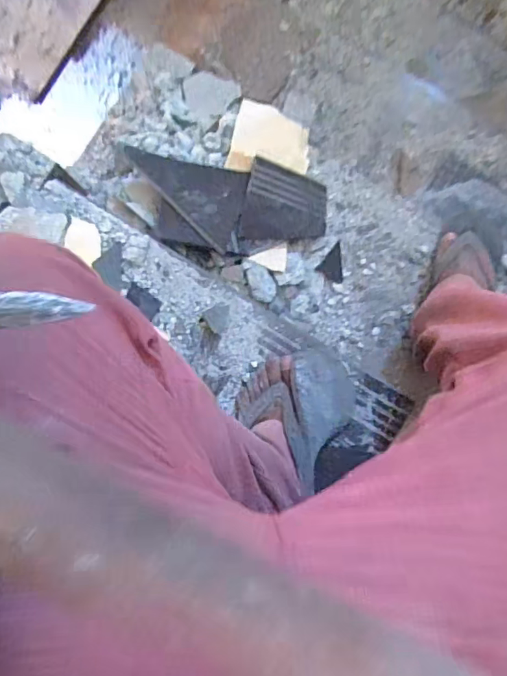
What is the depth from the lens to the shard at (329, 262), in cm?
84.0
